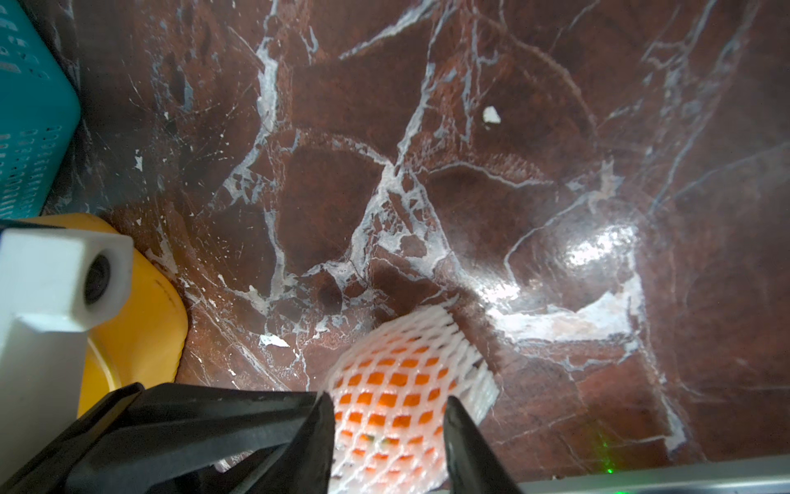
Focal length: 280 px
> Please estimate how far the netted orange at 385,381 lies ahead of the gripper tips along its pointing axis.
~2.5 cm
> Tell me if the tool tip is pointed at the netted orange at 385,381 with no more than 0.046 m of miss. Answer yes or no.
yes
